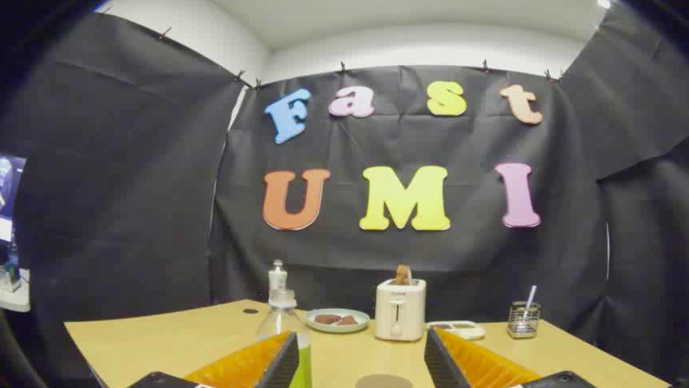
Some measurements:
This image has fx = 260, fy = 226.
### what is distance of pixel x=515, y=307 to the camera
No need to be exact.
21 inches

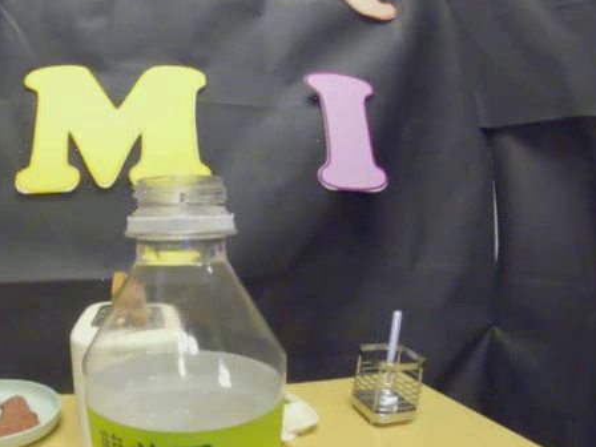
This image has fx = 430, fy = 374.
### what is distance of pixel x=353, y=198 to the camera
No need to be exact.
33 inches

